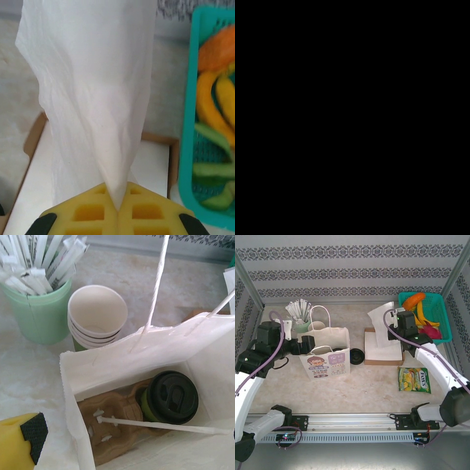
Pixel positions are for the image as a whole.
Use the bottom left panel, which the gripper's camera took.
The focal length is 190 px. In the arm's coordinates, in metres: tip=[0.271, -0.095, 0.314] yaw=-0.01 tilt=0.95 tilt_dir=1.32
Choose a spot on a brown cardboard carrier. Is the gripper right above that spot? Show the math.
Brown cardboard carrier: at (110, 426)
Going straight down, the gripper lands at: (87, 441)
Gap right in the image ≈ 0.041 m
Gap up in the image ≈ 0.026 m
Image right, in the arm's axes = (cos(yaw), sin(yaw)) = (cos(-0.01), sin(-0.01)) = (1.000, -0.010)
Image up, in the arm's axes = (-sin(yaw), cos(yaw)) = (0.010, 1.000)
Move = gap right · image right + gap up · image up = 0.041 · (1.000, -0.010) + 0.026 · (0.010, 1.000) = (0.041, 0.026) m
Target = tip + move = (0.271, -0.095) + (0.041, 0.026) = (0.312, -0.069) m
Distance to move = √(0.041² + 0.026²) = 0.049 m
Lined up (within 0.02 m)? 0.049 ≥ 0.02, so no
